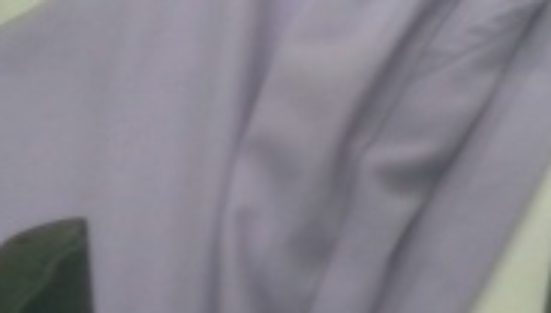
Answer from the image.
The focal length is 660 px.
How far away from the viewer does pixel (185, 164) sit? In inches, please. Around 7.9 inches.
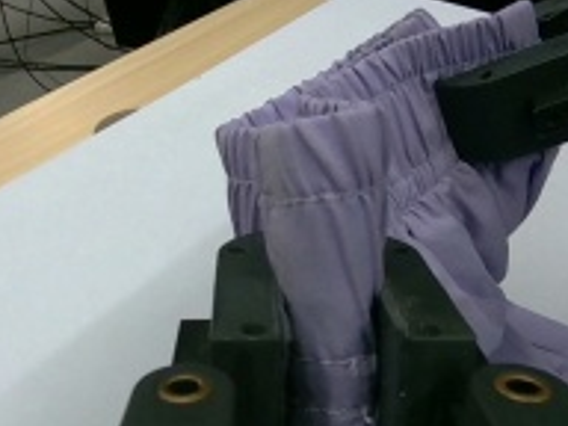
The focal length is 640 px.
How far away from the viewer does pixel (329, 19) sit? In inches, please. Around 19.5 inches.
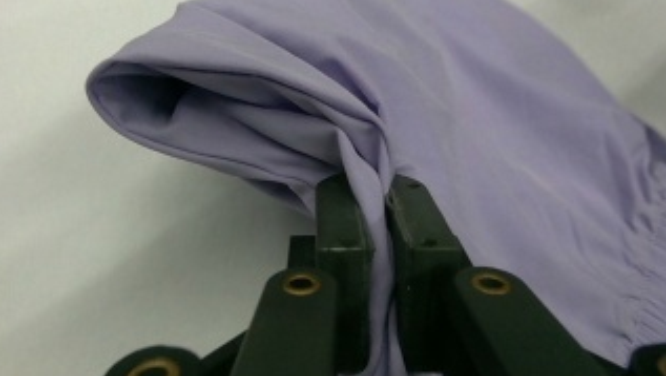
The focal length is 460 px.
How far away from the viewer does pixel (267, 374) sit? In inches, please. Around 2.1 inches.
